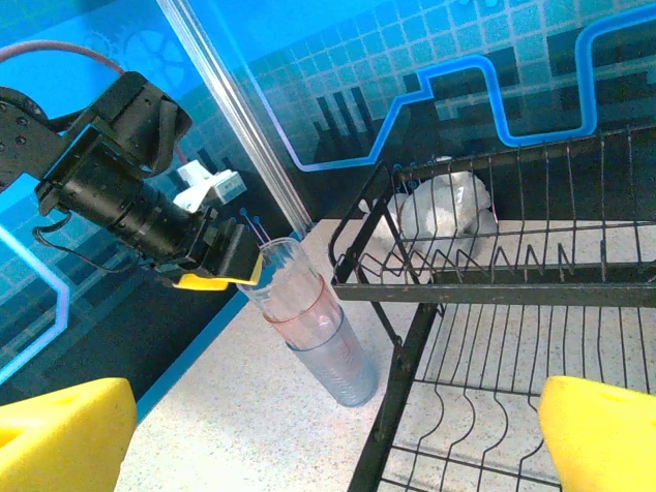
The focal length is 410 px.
Input: What's the depth of pixel 214,52 in this frame, in cm? Leave out the unit.
Output: 84.3
Input: So which is further, pixel 547,359 or pixel 475,139?
Output: pixel 475,139
Input: distance camera pixel 582,407
I need it in cm. Leave out the unit.
Output: 7.8
Input: Guess how far pixel 440,453 is from the lens. I need it in cm. Leave out the unit.
Output: 45.7
Input: How far from the camera would you say pixel 274,319 is, in cm? Leave out the unit.
Output: 45.8
Input: Where along the depth axis is pixel 530,158, counting from the camera, in cm? Leave out the unit.
Output: 39.9
